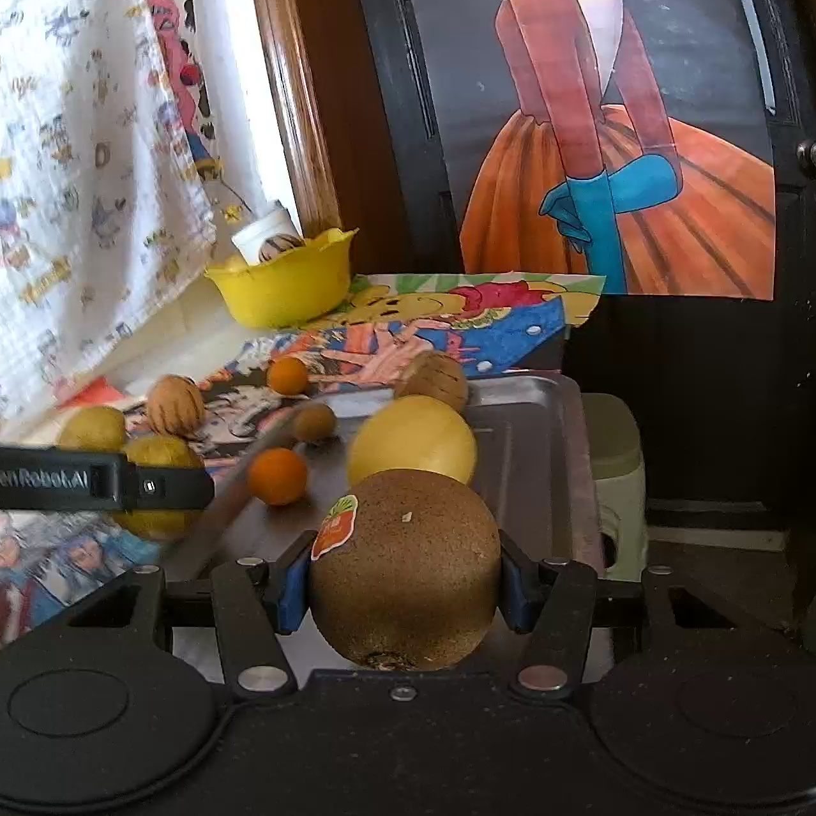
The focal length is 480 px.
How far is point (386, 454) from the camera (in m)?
0.20
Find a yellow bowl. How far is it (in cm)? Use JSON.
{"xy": [290, 290], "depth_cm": 55.2}
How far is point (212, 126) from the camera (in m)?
0.59
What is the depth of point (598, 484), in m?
0.67
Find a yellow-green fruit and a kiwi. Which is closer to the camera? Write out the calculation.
Yellow-green fruit: at (417, 433), depth ≈ 20.2 cm
Kiwi: at (407, 595), depth ≈ 9.9 cm
Comparison: 9.9 < 20.2
Answer: kiwi
